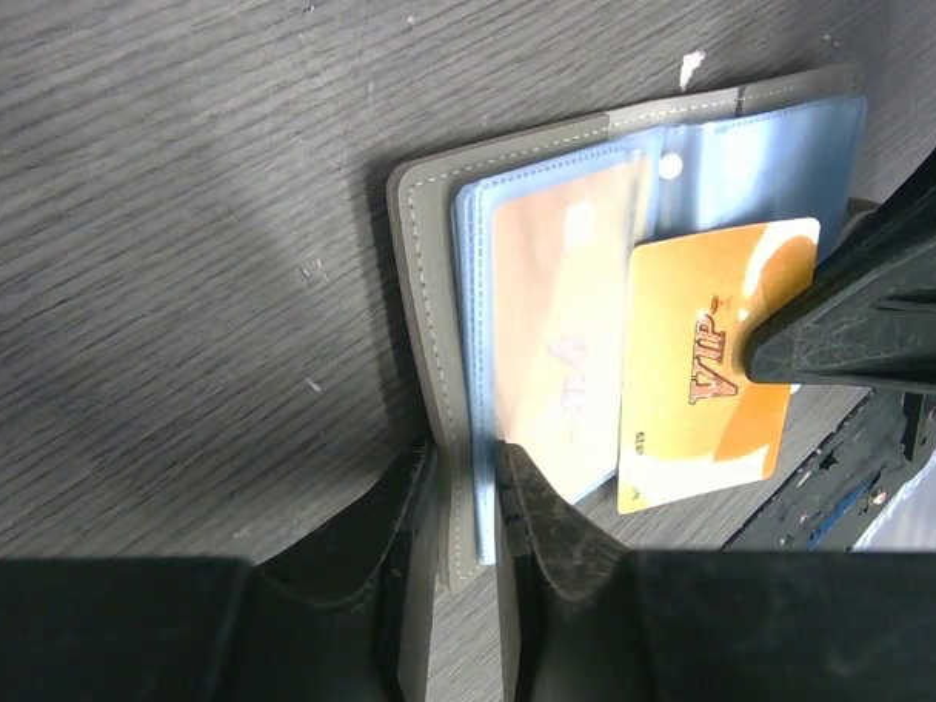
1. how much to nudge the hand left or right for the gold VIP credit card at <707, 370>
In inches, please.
Right: 2.7 inches.
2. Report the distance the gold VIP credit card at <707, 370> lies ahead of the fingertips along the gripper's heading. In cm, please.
3.8 centimeters.
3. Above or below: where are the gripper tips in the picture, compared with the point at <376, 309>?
Below.
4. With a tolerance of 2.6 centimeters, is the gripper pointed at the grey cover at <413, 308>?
No.
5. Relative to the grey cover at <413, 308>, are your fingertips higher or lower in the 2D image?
Lower.
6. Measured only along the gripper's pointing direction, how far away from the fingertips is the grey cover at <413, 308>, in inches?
0.4 inches.
